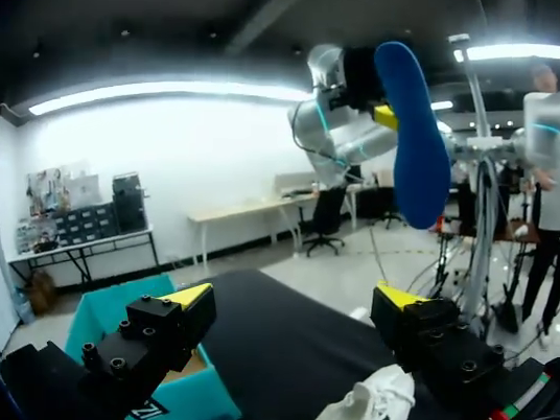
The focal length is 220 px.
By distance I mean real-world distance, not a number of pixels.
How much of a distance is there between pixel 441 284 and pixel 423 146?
45.62 inches

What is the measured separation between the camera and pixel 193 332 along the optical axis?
80 mm

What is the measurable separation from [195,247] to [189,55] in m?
2.749

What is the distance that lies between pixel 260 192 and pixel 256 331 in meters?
3.069

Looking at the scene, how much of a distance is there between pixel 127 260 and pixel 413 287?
341.2 cm

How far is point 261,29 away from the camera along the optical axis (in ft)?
6.640

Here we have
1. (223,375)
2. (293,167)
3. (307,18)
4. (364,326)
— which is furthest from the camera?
(293,167)

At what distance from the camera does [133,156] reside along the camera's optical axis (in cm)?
233.8

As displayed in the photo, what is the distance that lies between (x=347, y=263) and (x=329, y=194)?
887 mm

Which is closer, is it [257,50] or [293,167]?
[257,50]

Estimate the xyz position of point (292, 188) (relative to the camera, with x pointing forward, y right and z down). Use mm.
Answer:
(3851, 209, -374)

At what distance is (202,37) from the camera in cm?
228.7

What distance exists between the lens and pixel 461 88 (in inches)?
119.69

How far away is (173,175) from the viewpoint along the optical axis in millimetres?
2696

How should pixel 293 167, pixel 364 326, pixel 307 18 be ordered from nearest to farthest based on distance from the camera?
pixel 364 326, pixel 307 18, pixel 293 167

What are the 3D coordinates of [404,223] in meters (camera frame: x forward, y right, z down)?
(3.843, 2.443, 0.269)

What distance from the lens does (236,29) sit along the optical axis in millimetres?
2033

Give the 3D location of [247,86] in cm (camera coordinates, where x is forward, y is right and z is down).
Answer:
(279.8, -49.9, -177.2)

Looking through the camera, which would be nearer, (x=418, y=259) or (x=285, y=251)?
(x=418, y=259)

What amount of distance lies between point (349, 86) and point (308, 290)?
2063mm

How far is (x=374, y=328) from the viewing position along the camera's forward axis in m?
0.454

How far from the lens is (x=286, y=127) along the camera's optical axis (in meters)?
3.657
